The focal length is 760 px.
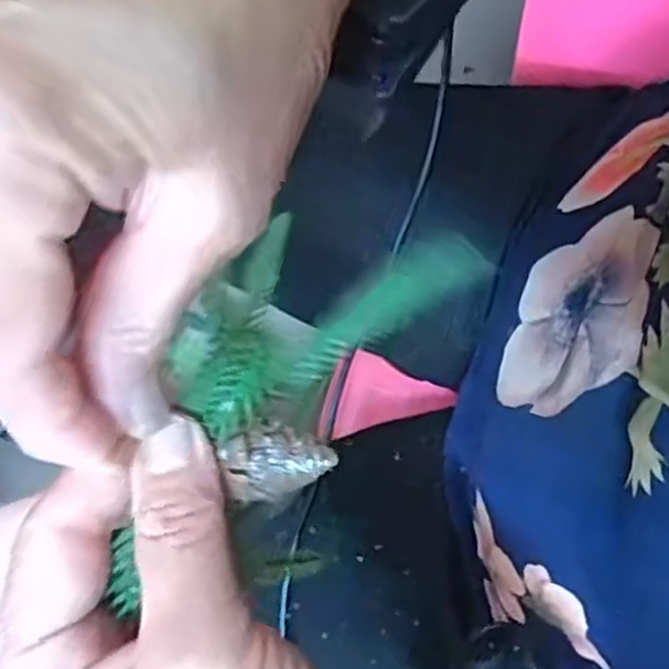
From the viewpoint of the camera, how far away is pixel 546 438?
291mm

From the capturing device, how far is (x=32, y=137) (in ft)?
0.43

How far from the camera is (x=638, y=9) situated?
1.194 ft

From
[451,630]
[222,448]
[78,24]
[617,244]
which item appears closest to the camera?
[78,24]

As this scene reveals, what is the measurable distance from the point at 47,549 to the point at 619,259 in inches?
8.43

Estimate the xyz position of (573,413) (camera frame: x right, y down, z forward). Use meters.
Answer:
(0.093, 0.031, 0.280)

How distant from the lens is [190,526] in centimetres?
18.4

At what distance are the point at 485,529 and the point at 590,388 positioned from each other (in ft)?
0.30

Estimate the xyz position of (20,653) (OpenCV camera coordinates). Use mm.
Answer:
(-64, 68, 179)

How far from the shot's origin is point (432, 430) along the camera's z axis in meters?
0.45

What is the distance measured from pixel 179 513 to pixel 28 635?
0.126 ft

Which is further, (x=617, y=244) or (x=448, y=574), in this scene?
(x=448, y=574)

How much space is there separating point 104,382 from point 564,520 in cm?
18.3

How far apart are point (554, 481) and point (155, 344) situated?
0.573ft

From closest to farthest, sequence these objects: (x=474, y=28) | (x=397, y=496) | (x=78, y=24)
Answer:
(x=78, y=24) → (x=397, y=496) → (x=474, y=28)

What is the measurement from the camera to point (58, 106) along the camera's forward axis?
0.13 metres

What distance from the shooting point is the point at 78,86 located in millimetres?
134

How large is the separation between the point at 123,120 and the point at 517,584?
25.5 cm

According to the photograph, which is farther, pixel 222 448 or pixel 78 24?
pixel 222 448

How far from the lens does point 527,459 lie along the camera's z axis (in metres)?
0.30

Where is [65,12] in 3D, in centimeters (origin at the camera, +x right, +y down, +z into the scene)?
(-4.2, -5.3, 13.5)

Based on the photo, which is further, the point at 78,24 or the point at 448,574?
the point at 448,574

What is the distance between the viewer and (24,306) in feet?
0.48
